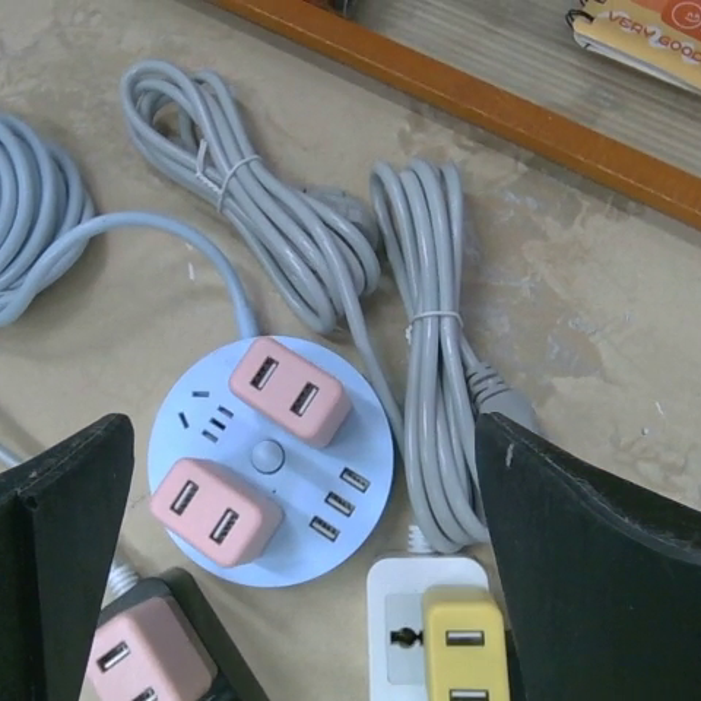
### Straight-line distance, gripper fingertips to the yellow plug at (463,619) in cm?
Roughly 10.5 centimeters

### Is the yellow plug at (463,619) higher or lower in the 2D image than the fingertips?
Lower

